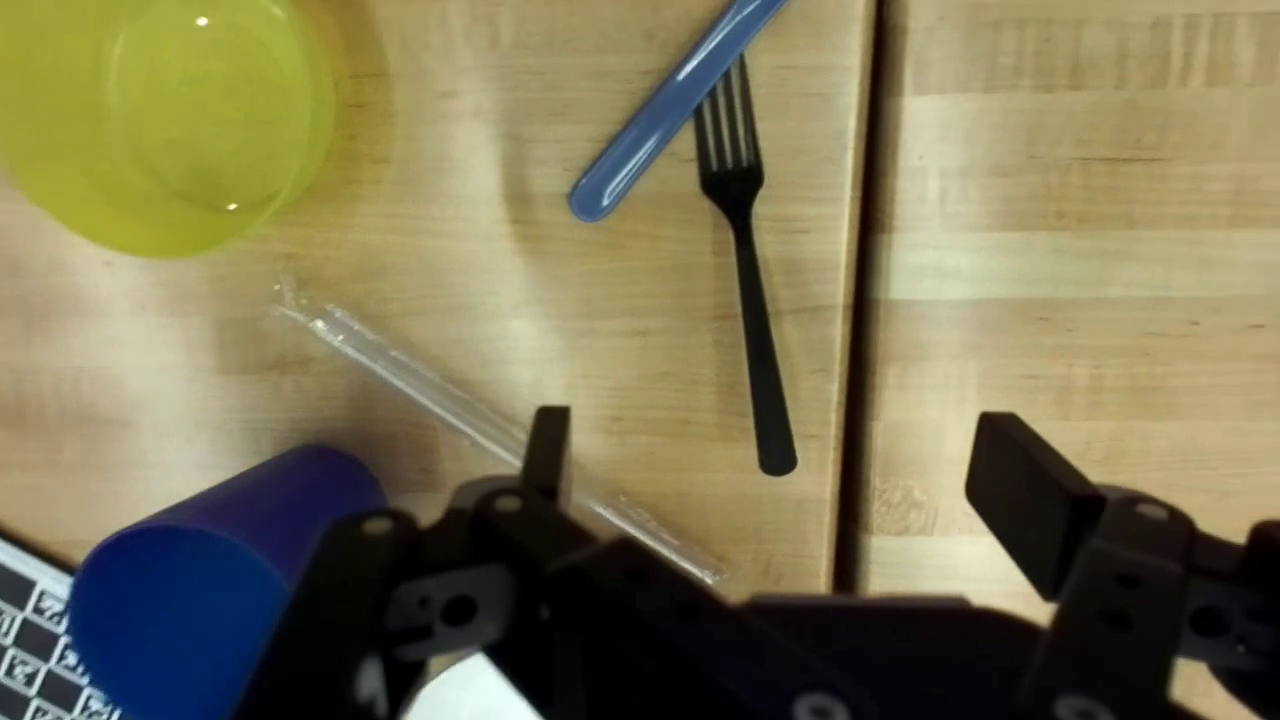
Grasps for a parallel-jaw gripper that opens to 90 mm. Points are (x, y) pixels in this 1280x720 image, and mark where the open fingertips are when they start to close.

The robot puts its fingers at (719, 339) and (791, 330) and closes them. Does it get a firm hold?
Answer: Yes

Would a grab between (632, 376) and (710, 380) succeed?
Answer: No

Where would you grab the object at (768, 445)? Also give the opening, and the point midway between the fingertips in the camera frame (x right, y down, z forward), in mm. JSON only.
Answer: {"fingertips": [[714, 335], [795, 322]], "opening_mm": 33, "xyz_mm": [46, -13, 298]}

